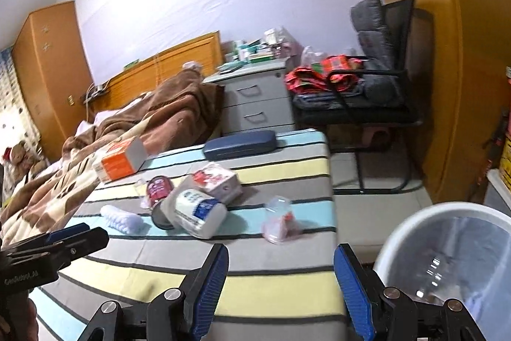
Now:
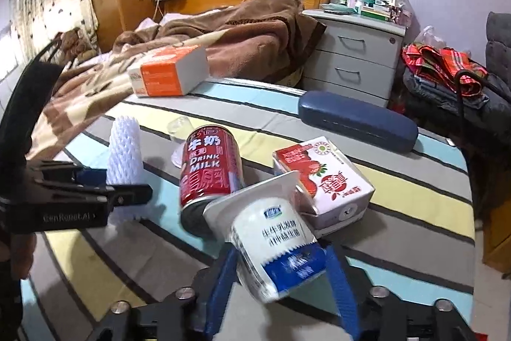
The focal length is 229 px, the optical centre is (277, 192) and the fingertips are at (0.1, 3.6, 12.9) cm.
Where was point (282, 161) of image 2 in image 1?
[193, 180]
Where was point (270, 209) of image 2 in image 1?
[186, 193]
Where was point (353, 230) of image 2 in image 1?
[239, 198]
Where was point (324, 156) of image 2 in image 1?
[212, 170]
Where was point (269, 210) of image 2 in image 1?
[186, 194]
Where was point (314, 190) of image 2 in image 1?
[206, 185]
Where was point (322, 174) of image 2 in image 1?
[210, 177]
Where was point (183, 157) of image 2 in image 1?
[149, 202]
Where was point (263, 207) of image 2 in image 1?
[183, 193]
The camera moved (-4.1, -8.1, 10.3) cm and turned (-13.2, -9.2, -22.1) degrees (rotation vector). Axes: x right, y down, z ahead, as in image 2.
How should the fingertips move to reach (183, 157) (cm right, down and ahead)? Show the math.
Same point in image 1: (149, 202)
Lens distortion: too large to triangulate
Depth ≈ 16.6 cm
Right of the camera ≈ -7.3 cm
Down from the camera ≈ -2.7 cm
From the fingertips = (right, down, depth) − fingertips = (-7.3, -2.7, 16.6) − (0.1, 3.6, 12.9) = (-7.4, -6.3, 3.7) cm
Would the fingertips close on that exact spot? no
